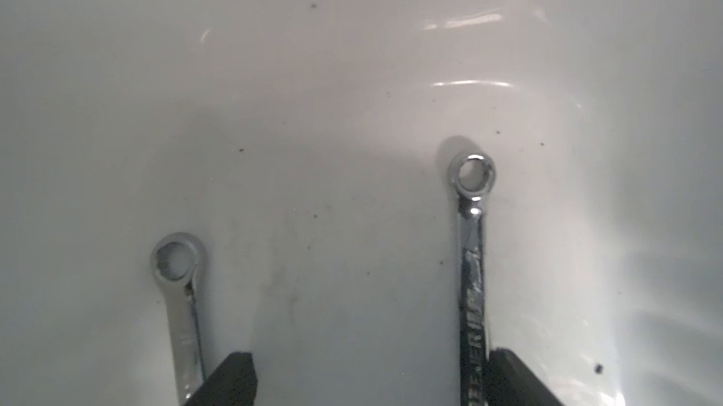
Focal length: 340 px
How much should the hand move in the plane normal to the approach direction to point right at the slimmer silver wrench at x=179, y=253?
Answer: Go 5.4 centimeters left and 2.1 centimeters up.
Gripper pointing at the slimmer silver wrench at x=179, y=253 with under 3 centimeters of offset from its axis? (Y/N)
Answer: N.
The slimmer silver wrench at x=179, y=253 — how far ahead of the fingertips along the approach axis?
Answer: Close to 1.5 centimeters.
